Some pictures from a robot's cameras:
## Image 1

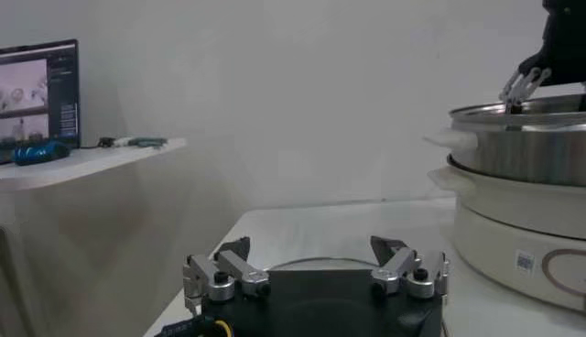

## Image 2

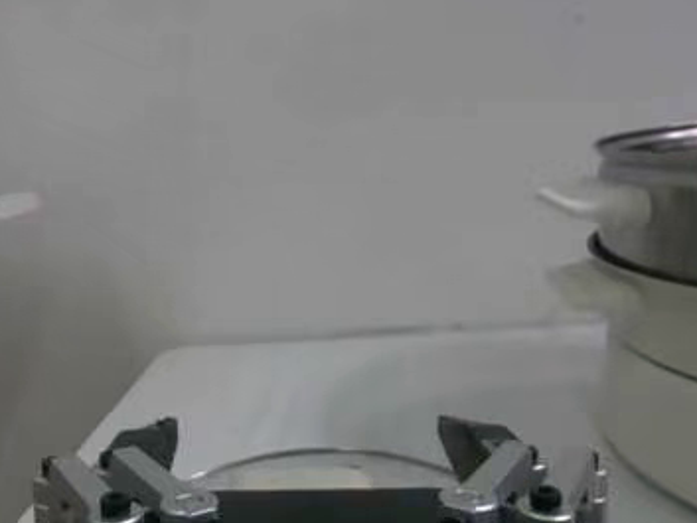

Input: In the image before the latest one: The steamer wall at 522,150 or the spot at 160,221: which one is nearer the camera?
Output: It's the steamer wall at 522,150.
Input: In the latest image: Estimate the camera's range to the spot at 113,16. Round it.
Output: I'd say 70 cm.
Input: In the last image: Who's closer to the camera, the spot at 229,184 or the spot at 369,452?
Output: The spot at 369,452 is nearer the lens.
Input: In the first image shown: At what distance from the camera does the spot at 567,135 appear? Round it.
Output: The depth is 29 cm.
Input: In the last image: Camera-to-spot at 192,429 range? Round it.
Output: The spot at 192,429 sits about 56 cm away.
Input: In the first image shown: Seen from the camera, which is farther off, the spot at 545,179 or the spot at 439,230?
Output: The farther one is the spot at 439,230.
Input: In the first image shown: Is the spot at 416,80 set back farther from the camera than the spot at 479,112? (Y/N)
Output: Y
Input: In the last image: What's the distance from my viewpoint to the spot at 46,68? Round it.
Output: About 72 cm.
